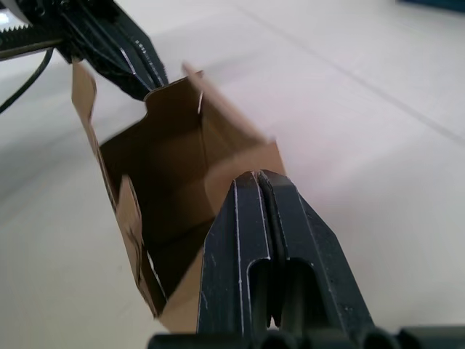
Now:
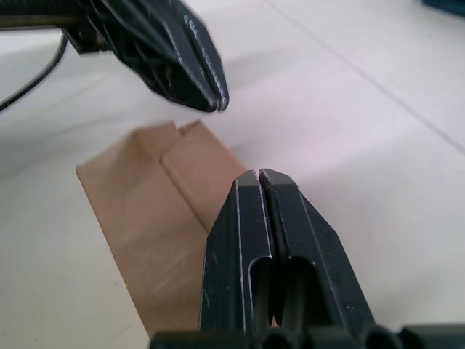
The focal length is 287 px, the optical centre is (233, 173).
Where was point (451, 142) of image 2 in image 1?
[427, 122]
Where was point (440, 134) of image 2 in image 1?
[416, 116]
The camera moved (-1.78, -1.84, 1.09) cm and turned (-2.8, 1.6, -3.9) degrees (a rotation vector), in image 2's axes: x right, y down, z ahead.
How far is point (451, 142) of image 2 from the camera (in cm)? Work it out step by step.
Same point in image 1: (427, 122)
Lens distortion: small
Without the rotation = (427, 122) rotated by (2.8, -1.6, 3.9) degrees = (421, 121)
Parallax in x = 421 - 451 = -30 px
Pixels from centre = 421 - 233 = 188 px
Depth = (focal length * move right - pixels from centre * move ahead) / parallax = (287 * (-1.78) - 188 * 1.09) / (-30) = (-510.86 - 204.92) / (-30) = -715.78 / (-30) = 23.9 cm
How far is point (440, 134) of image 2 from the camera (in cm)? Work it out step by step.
Same point in image 1: (416, 116)
Lens distortion: small
Without the rotation = (416, 116) rotated by (2.8, -1.6, 3.9) degrees = (411, 115)
Parallax in x = 411 - 440 = -29 px
Pixels from centre = 411 - 233 = 178 px
Depth = (focal length * move right - pixels from centre * move ahead) / parallax = (287 * (-1.78) - 178 * 1.09) / (-29) = (-510.86 - 194.02) / (-29) = -704.88 / (-29) = 24.3 cm
